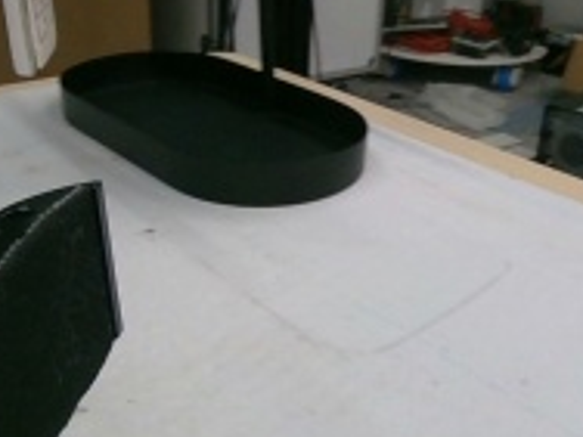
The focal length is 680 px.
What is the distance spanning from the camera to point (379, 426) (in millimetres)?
271

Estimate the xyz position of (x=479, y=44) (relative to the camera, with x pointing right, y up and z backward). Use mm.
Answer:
(838, 776, -2906)

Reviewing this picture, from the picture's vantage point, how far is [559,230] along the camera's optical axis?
41.4cm

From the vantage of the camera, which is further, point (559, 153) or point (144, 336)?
point (559, 153)

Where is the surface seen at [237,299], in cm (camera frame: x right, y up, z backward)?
(-2.6, -4.0, -34.8)

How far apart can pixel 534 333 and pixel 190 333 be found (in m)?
0.165

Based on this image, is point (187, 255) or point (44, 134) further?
point (44, 134)

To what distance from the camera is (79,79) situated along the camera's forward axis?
2.014ft

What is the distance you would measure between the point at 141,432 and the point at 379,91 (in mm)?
2631

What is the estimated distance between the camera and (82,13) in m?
1.688

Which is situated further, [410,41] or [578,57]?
[410,41]

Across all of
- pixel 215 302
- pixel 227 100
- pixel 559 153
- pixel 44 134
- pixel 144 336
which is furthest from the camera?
pixel 559 153

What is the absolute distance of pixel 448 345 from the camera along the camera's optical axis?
316mm

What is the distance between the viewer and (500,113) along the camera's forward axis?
2.592 metres

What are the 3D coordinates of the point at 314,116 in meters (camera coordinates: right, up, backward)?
(0.020, 0.085, -0.557)

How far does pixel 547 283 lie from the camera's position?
362 mm

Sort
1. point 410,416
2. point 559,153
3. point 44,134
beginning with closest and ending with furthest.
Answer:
point 410,416, point 44,134, point 559,153

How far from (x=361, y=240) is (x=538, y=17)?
3177mm

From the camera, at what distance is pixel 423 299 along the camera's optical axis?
350 millimetres

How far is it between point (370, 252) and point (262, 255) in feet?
0.203

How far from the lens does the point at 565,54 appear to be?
3058 mm

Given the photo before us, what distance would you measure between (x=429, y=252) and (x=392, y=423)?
138mm

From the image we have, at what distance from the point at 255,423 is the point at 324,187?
0.202m
